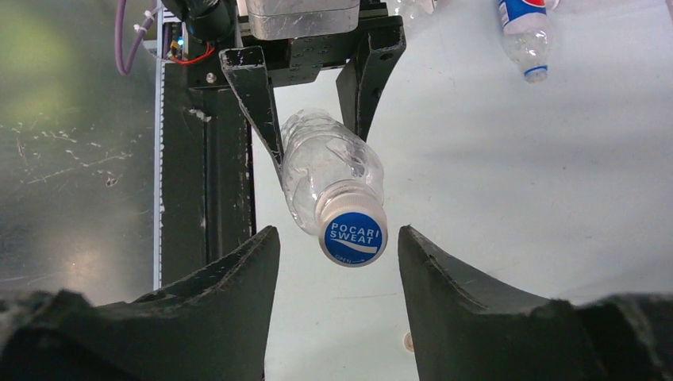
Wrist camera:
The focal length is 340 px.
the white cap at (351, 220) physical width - 2.8 cm
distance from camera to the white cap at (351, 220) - 13.8 cm
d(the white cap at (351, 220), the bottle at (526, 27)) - 52.1 cm
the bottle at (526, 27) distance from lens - 50.2 cm
